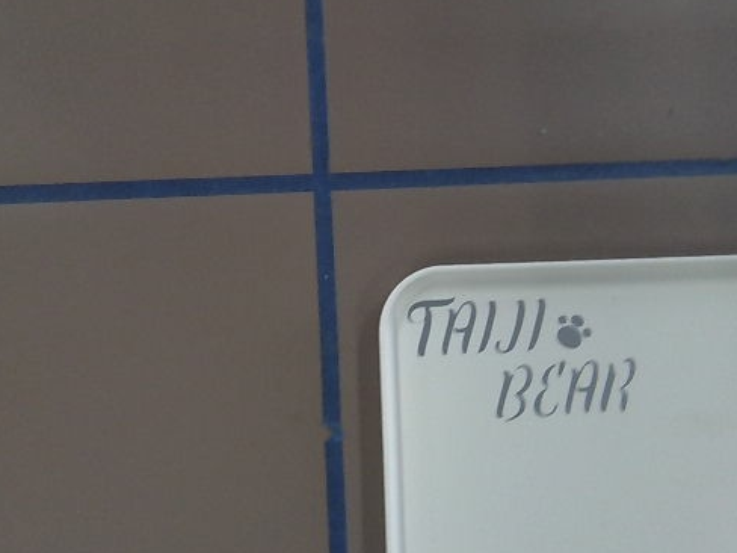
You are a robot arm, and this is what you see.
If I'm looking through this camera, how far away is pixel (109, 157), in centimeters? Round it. 39
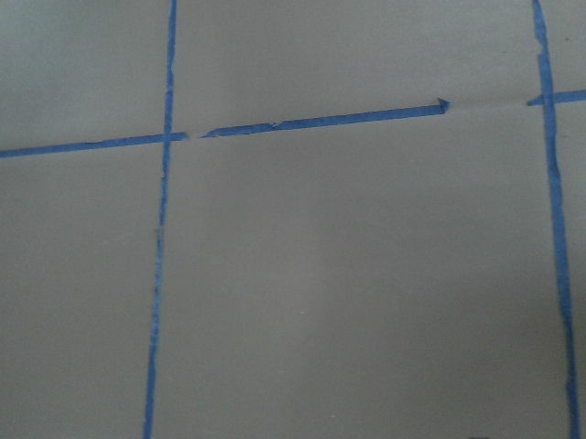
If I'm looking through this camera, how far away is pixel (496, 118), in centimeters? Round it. 40
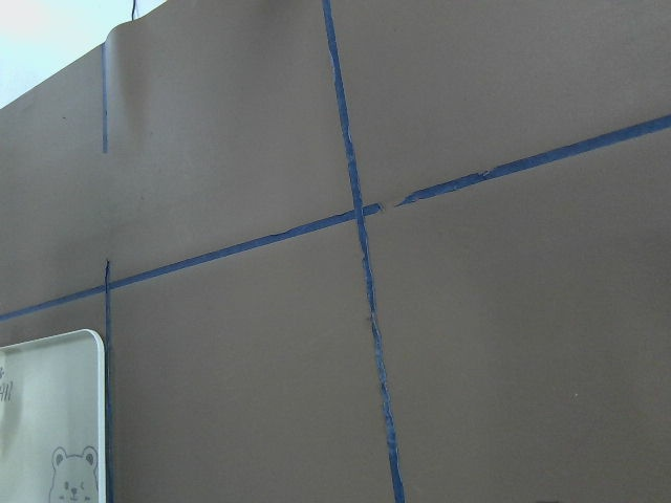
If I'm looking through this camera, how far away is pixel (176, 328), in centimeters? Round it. 60
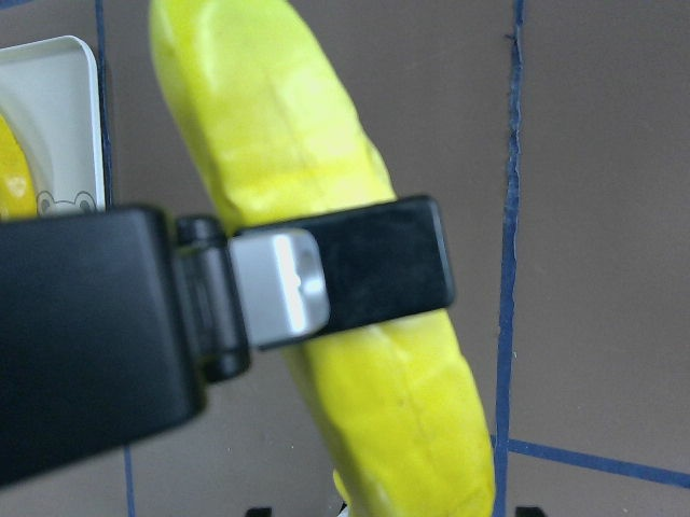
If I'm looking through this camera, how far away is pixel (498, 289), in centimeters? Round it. 35
